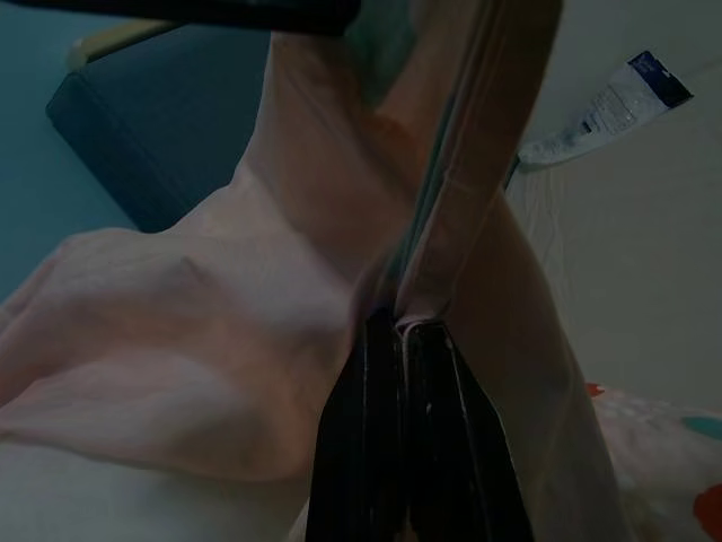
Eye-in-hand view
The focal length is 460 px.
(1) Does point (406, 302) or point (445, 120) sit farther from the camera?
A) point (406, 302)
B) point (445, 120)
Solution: A
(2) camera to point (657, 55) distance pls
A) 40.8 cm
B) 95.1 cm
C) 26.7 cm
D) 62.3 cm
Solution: B
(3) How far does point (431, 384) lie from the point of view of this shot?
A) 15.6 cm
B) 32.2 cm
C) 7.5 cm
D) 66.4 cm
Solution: C
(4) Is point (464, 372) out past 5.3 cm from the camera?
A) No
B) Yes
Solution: B
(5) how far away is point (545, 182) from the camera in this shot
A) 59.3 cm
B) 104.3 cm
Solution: B
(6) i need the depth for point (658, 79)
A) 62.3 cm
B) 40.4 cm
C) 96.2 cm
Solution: C
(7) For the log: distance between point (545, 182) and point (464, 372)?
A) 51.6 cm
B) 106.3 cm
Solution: B
